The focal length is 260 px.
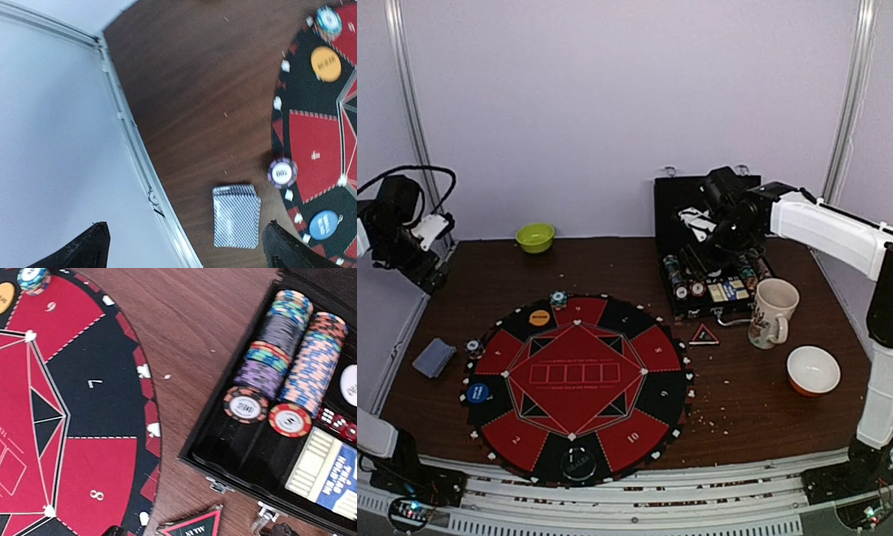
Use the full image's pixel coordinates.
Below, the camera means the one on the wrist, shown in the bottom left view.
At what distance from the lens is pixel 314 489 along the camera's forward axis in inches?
8.43

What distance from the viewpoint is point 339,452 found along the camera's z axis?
21.7 cm

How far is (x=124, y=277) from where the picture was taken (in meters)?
0.279

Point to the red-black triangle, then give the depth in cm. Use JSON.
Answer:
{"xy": [195, 532], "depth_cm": 23.3}

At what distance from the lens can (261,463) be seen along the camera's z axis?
240mm

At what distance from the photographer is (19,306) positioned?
0.282 m

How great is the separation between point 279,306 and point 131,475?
217 mm

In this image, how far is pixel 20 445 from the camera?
0.259m

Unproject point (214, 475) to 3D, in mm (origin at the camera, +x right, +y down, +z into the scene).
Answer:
(30, 63, 215)

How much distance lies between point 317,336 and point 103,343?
8.50 inches

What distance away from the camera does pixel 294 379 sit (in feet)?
0.708

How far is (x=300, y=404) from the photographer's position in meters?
0.207

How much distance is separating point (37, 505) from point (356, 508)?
33.9 centimetres

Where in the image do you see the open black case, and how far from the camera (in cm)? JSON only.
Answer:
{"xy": [253, 470], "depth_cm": 23.9}

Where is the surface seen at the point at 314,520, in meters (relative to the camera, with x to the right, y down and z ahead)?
(0.125, 0.112, 0.204)

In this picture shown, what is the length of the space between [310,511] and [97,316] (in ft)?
0.975

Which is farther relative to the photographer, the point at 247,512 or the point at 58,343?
the point at 58,343

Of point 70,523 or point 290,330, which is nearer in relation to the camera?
point 290,330

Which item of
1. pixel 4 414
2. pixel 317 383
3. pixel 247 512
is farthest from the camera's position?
pixel 4 414
